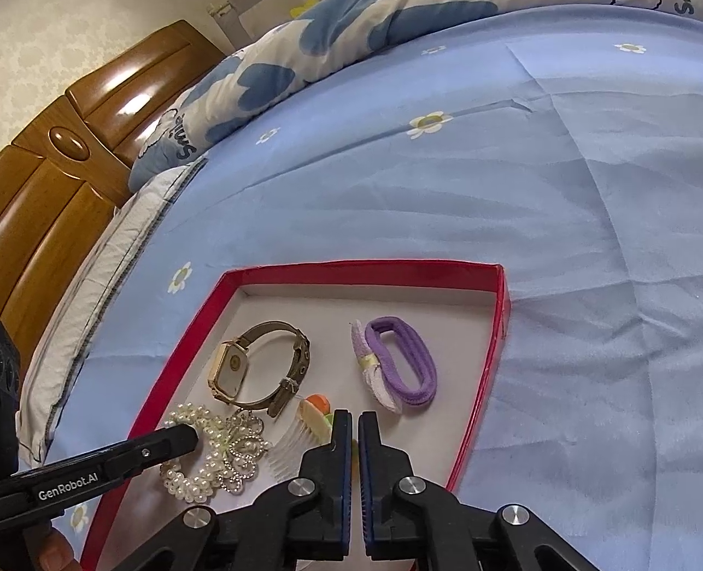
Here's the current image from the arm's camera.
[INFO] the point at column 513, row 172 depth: 195 millimeters
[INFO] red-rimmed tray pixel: column 359, row 270
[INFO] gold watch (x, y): column 230, row 370
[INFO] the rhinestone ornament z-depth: 157 millimeters
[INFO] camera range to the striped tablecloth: striped tablecloth not visible
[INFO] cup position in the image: not in the image
